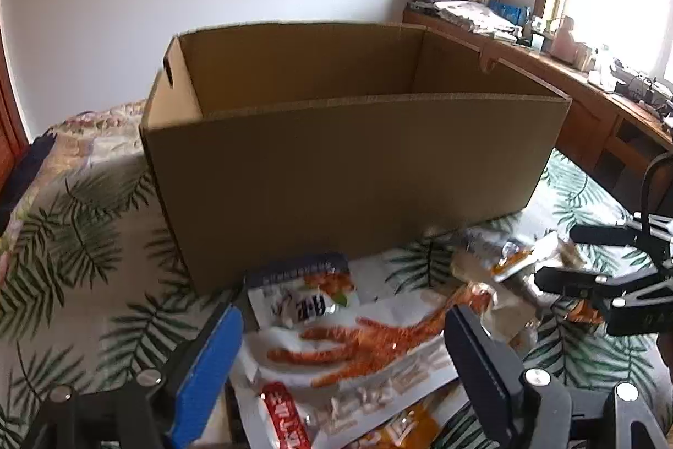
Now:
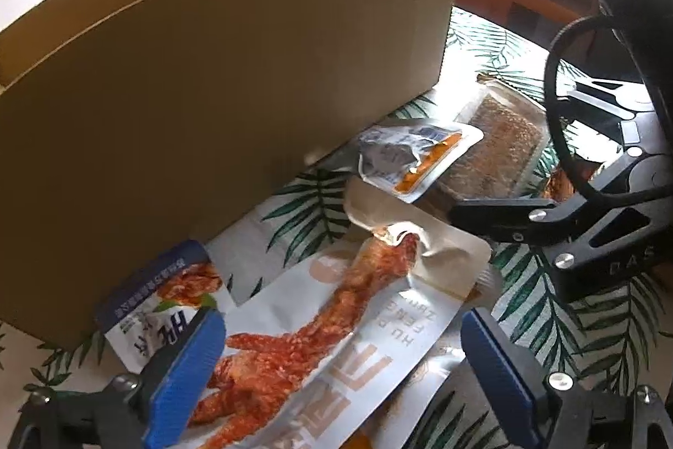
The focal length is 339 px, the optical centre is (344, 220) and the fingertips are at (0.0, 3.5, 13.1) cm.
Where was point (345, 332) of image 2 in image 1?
[439, 333]
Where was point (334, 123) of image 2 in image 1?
[449, 212]
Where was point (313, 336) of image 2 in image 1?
[417, 331]
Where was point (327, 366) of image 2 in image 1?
[423, 349]
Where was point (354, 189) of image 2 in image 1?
[459, 256]
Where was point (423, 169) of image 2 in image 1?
[507, 264]
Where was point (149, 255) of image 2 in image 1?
[298, 252]
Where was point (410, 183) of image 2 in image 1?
[498, 270]
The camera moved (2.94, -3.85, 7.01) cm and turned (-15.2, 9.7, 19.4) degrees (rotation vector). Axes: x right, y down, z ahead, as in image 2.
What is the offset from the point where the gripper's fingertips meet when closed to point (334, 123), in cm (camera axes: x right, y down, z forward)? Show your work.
Same point in image 1: (449, 212)
Lens distortion: too large to triangulate
Estimated depth: about 17.9 cm
Right of the camera: about -0.5 cm
Down from the camera: about -5.3 cm
From the fingertips = (right, down, depth) - fingertips = (-0.5, -5.3, 17.9) - (0.0, 3.5, 13.1) = (-0.5, -8.8, 4.8) cm
If I closed now, would that point be between the fingertips? no
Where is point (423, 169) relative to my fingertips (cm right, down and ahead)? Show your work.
Same point in image 1: (507, 264)
Lens distortion: large, but it mostly cancels out here
Corrected for the turn = (507, 264) rotated by (15.2, -9.7, -19.4) degrees = (434, 130)
Disparity in y = 130 - 169 = -39 px
Pixels from centre = 130 - 220 = -90 px
Depth = (focal length * move down - pixels from centre * move ahead) / disparity = (339 * (-3.85) - (-90) * 7.01) / (-39) = (-1305.15 - (-630.9)) / (-39) = -674.25 / (-39) = 17.3 cm
Right of the camera: about 4.2 cm
Down from the camera: about -2.7 cm
From the fingertips = (right, down, depth) - fingertips = (4.2, -2.7, 17.3) - (0.0, 3.5, 13.1) = (4.2, -6.2, 4.2) cm
If I closed now, would that point be between the fingertips? no
